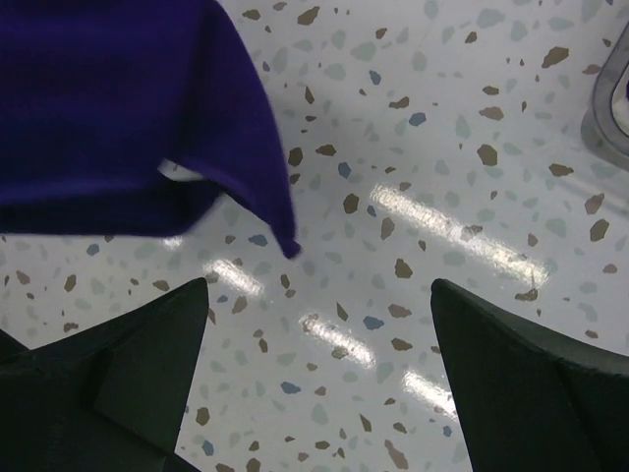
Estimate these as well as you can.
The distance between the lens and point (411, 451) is 13.9in.
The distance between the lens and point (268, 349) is 14.8in.
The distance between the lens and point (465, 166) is 13.7in.
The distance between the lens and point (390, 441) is 14.0in.
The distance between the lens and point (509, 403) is 3.5in.
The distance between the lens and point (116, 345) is 3.3in.
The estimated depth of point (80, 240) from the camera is 16.3in.
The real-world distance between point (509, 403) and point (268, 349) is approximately 12.3in.
